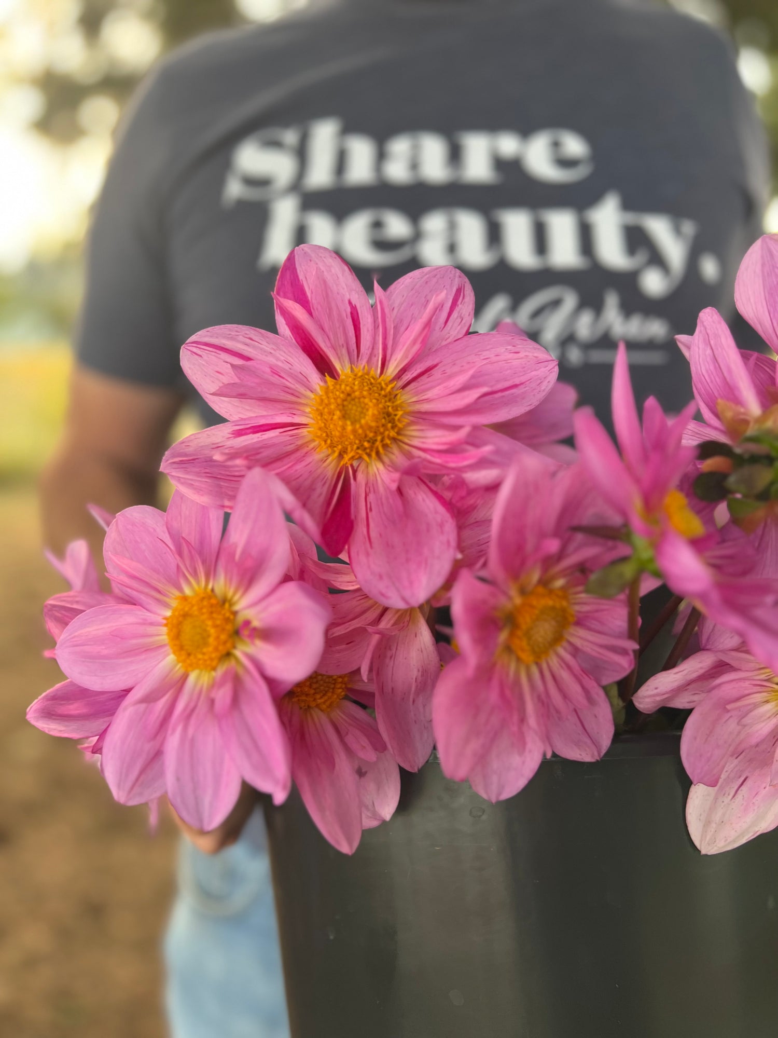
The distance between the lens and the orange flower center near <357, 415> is 39.0 cm.
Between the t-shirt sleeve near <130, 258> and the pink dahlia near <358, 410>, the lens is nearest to the pink dahlia.
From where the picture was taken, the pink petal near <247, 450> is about 38.4 cm away.
